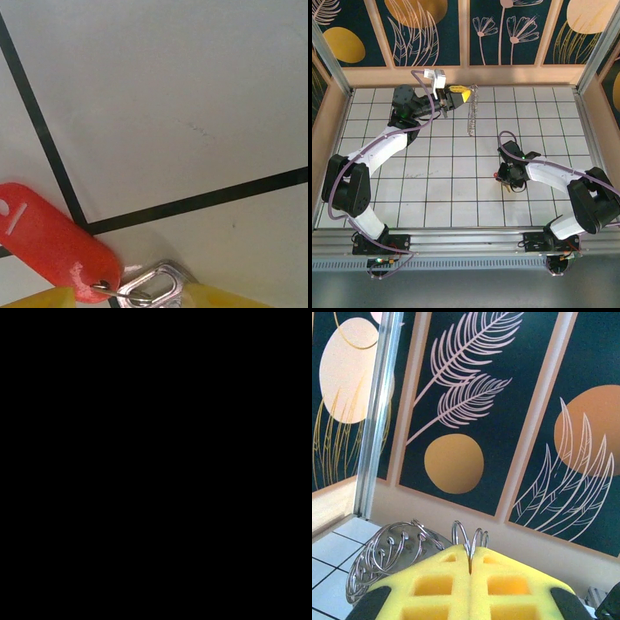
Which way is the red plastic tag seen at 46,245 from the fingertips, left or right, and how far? Left 0.024 meters
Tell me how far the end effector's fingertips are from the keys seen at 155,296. 0.012 meters
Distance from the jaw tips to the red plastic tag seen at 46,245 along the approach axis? 0.015 meters
